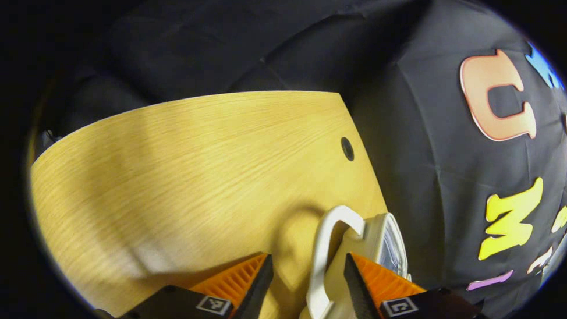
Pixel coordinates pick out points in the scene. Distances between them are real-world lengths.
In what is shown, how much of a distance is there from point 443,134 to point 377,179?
0.769 feet

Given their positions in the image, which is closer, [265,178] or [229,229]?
[229,229]

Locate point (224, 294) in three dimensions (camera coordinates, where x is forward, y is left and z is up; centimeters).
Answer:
(6.6, 3.4, -7.4)

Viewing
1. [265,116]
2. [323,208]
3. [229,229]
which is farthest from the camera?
[323,208]

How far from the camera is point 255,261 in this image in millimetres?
104

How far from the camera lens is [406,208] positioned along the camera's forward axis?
0.429m

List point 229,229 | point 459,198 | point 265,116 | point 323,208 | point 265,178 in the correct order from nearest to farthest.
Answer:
point 229,229 → point 265,178 → point 265,116 → point 323,208 → point 459,198

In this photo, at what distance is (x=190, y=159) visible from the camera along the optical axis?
0.107 meters

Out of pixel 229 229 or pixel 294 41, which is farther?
pixel 294 41

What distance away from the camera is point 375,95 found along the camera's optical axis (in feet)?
1.256

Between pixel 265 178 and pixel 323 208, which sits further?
pixel 323 208

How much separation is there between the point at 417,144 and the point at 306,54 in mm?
389

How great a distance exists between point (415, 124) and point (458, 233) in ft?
1.404

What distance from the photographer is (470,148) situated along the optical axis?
0.278 metres

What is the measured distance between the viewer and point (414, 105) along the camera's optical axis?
335 millimetres

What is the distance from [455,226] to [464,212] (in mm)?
62

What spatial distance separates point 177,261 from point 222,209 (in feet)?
0.162

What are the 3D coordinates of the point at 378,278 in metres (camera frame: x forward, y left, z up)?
(0.074, -0.052, -0.077)

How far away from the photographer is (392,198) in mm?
447

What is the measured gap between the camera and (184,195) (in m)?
0.097

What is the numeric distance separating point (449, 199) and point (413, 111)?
29.4 centimetres

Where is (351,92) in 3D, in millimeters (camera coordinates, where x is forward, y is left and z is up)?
(415, -163, 195)

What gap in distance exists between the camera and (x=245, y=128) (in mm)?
152
